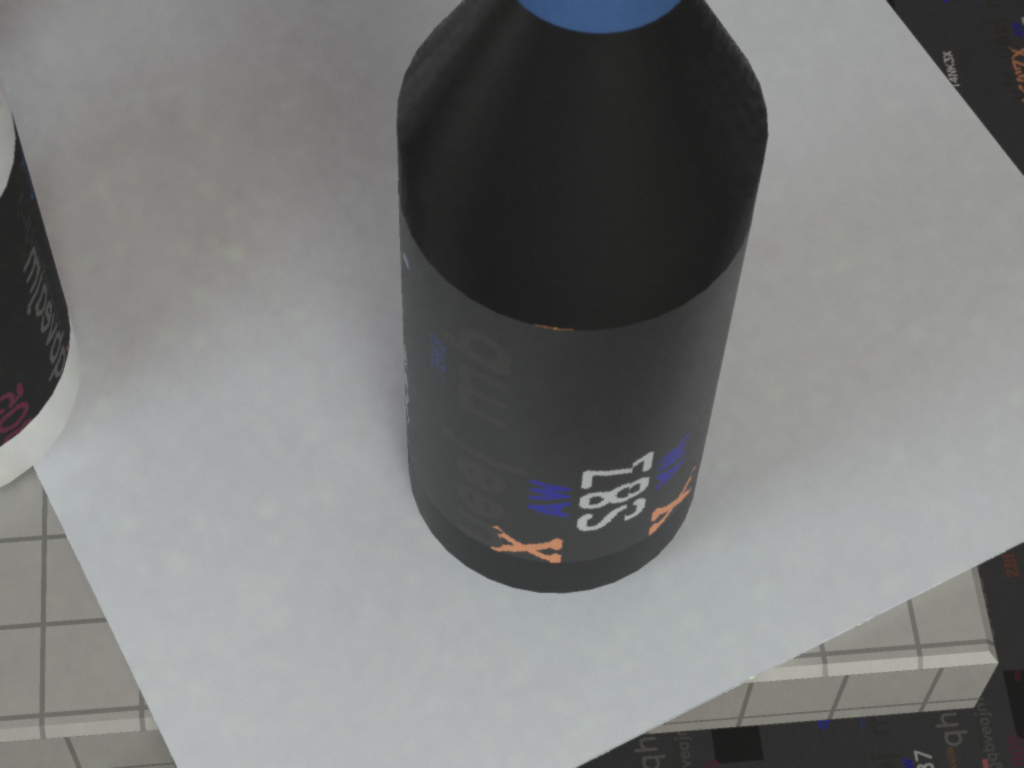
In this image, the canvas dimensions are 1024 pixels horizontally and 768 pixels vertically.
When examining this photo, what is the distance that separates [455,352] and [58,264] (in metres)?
0.142

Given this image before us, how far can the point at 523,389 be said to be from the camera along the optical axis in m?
0.383

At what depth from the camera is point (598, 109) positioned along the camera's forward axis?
0.333 meters

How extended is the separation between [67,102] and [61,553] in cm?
11.7

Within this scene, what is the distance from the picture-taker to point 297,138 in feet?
1.676

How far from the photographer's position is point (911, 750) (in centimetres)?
120.1

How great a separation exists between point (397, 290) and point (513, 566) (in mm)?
78

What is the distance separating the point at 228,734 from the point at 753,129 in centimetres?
16.7

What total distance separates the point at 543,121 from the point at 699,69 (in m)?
0.026

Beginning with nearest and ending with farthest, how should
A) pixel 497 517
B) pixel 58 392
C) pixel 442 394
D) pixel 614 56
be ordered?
1. pixel 614 56
2. pixel 442 394
3. pixel 497 517
4. pixel 58 392

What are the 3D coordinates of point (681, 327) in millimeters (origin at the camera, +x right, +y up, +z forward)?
(29, 10, 374)

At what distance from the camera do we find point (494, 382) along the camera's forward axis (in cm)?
38.5

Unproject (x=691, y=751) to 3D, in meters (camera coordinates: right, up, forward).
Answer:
(0.098, -0.201, 1.198)

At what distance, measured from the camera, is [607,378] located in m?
0.378

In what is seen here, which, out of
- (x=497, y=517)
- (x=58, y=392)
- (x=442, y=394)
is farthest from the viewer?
(x=58, y=392)

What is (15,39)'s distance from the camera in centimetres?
52.3

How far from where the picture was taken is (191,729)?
437 millimetres

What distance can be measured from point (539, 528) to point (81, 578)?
99 millimetres

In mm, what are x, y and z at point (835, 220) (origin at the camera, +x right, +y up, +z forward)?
(74, 38, 503)

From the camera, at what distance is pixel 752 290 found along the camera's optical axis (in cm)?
49.3

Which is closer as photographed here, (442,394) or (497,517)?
(442,394)

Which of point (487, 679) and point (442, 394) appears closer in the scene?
point (442, 394)
